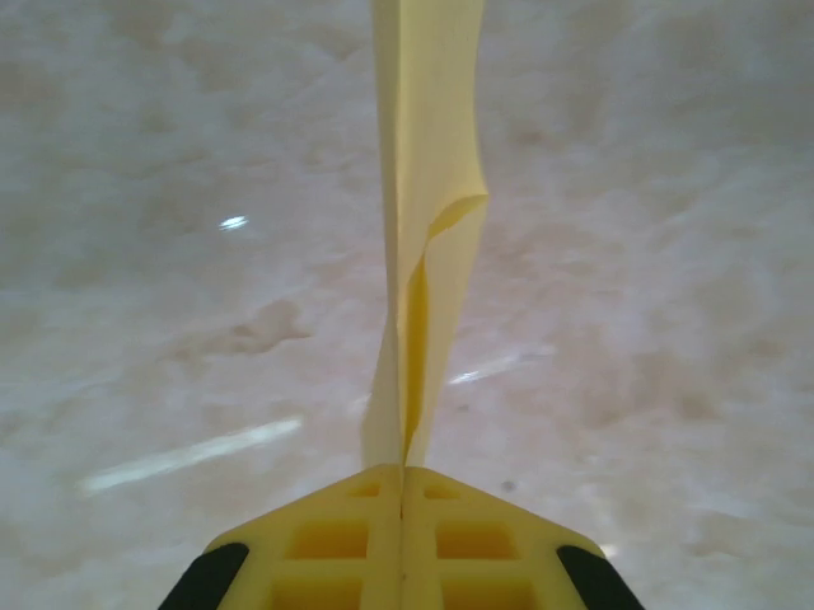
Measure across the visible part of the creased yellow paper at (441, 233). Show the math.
True size ≈ 6.2 cm
Opposite edges: (385, 232), (479, 234)
Apparent size = √((479 − 385)² + (234 − 232)²) = 94 px
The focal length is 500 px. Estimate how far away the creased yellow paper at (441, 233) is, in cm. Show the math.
Depth = focal length × true size / apparent size = 500 × 6.2 / 94 = 33.0 cm
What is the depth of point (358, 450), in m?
0.29
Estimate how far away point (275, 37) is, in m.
0.33
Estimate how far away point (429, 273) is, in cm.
33.1
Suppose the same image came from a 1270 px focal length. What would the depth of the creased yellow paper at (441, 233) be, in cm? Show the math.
Depth = focal length × true size / apparent size = 1270 × 6.2 / 94 = 83.8 cm
